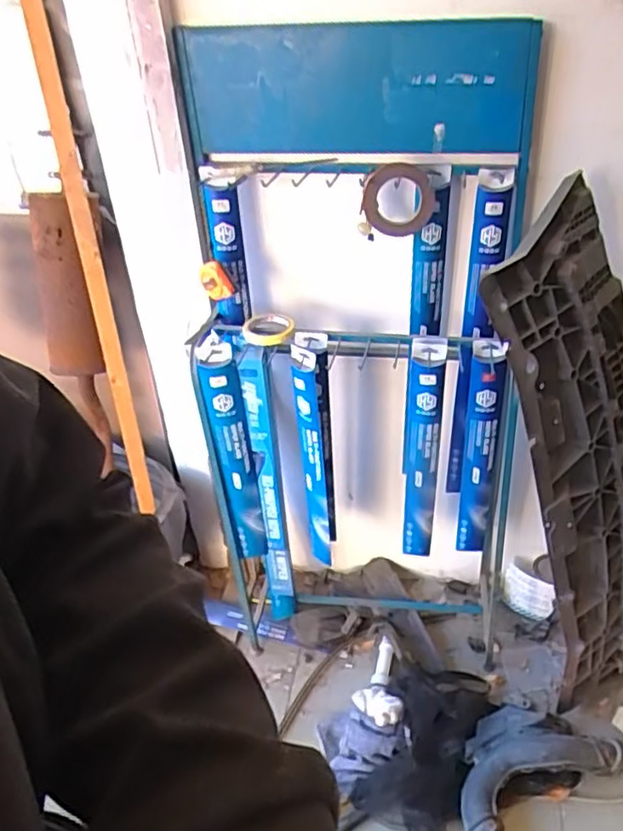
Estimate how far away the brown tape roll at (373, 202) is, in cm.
113.0
